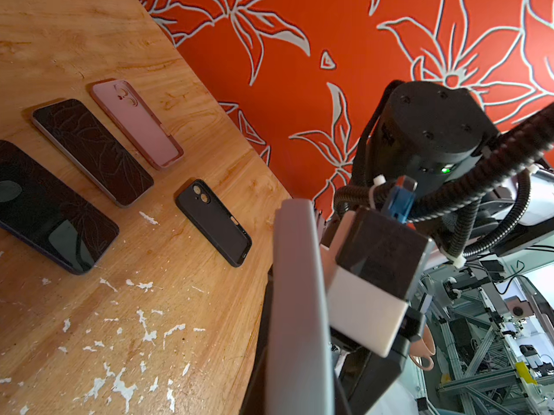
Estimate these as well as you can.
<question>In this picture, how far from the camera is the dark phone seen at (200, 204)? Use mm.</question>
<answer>About 494 mm from the camera.</answer>
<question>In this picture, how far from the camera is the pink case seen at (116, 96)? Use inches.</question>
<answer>Estimated at 18.1 in.</answer>
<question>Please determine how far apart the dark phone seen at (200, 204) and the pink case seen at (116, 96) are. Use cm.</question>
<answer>About 20.5 cm.</answer>
